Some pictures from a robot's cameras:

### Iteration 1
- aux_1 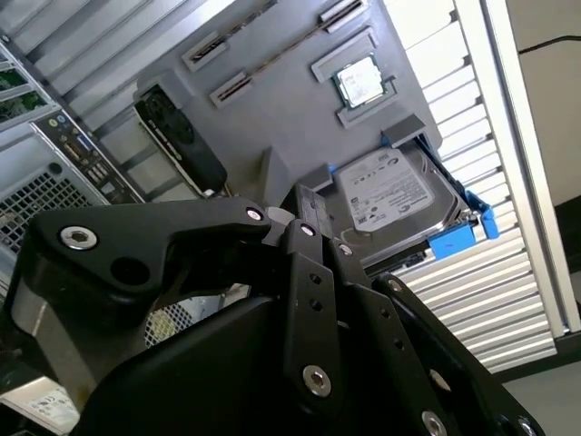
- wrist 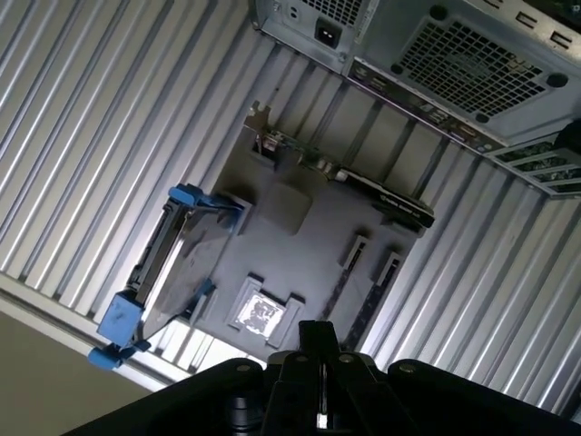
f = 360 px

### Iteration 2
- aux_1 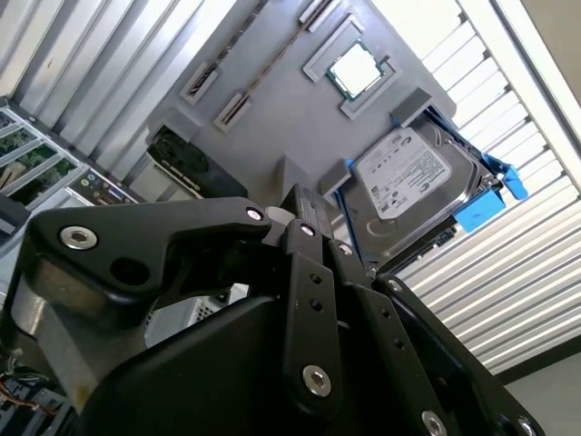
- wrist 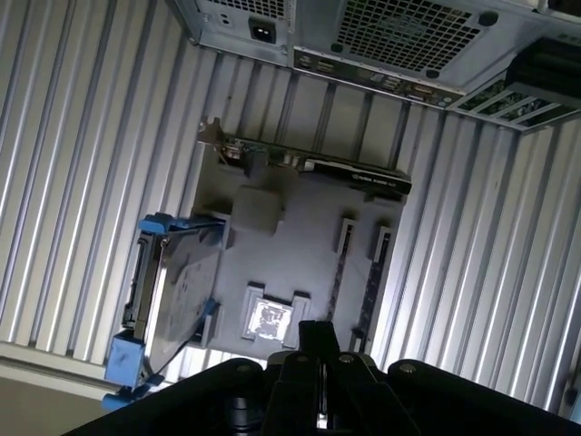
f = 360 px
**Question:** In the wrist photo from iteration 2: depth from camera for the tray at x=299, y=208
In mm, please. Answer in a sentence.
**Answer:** The distance between the lens and the tray at x=299, y=208 is 358 mm.

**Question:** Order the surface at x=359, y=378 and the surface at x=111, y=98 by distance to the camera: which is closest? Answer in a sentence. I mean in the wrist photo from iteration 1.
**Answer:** Comparing the surface at x=359, y=378 with the surface at x=111, y=98, the nearer to the camera is the surface at x=359, y=378.

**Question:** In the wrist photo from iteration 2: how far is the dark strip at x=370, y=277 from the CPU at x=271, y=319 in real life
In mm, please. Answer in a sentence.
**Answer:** The dark strip at x=370, y=277 lies at a distance from the CPU at x=271, y=319 of about 105 mm.

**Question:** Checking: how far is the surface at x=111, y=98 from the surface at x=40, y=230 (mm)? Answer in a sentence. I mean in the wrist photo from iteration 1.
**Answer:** The segment joining the surface at x=111, y=98 and the surface at x=40, y=230 has a length of 154 mm.

